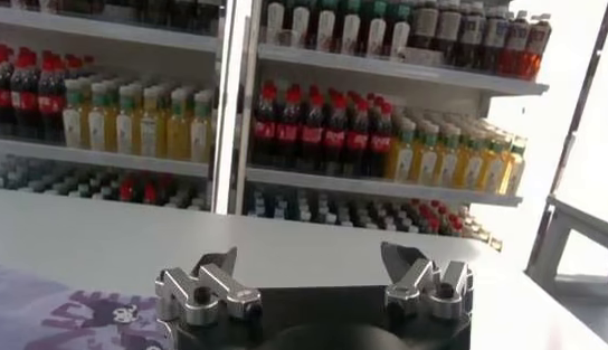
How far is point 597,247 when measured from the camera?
2.033 meters

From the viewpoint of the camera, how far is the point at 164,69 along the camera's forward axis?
1.351 metres

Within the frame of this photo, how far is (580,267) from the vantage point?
206.8 cm

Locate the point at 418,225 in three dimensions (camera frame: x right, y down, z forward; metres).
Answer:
(0.377, 0.166, 1.220)

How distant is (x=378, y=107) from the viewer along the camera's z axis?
1.143 m

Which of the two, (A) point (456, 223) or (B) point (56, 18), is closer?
(B) point (56, 18)

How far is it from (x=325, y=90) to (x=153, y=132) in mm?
635

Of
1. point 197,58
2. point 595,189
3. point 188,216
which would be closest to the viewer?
point 188,216

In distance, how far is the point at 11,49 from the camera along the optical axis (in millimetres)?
1188

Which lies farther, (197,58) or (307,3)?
(197,58)

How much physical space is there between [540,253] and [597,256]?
4.574ft

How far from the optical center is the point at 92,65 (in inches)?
49.66

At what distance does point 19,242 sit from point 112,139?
71.6 cm

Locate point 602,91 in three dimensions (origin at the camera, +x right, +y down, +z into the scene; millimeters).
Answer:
(1406, -394, 1731)

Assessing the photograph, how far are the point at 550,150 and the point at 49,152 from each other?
191.1 cm

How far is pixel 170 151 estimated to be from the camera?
1098mm

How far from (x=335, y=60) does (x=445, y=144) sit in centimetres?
42.2

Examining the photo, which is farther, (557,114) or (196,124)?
(557,114)

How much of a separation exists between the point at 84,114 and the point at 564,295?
7.940 ft

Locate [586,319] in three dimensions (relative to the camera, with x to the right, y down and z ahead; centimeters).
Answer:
(142.0, 72.5, 185.4)

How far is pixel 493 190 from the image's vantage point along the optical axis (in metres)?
1.175

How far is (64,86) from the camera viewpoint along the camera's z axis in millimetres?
1050

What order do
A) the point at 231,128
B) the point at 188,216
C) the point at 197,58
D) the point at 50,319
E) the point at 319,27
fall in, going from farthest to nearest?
the point at 197,58, the point at 319,27, the point at 231,128, the point at 188,216, the point at 50,319
